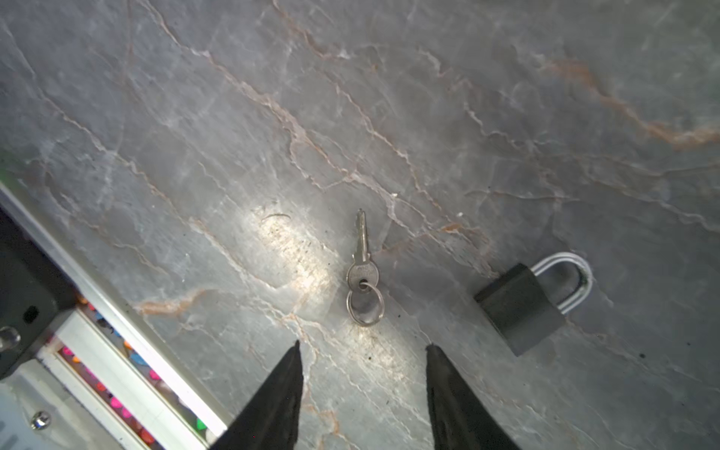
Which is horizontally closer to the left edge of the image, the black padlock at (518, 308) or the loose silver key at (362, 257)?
the loose silver key

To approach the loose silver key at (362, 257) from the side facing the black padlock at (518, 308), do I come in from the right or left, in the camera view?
right

